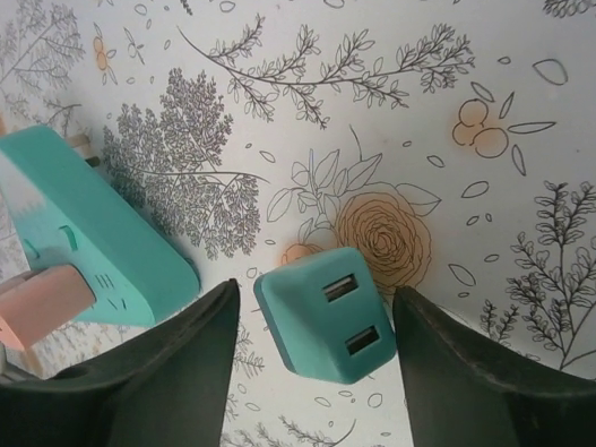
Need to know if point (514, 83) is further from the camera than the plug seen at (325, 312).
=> No.
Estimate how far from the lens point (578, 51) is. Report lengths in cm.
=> The camera is 10.5 cm from point (578, 51).
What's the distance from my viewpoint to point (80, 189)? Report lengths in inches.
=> About 9.5 in.
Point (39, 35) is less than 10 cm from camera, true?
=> No.
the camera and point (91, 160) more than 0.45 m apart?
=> No.
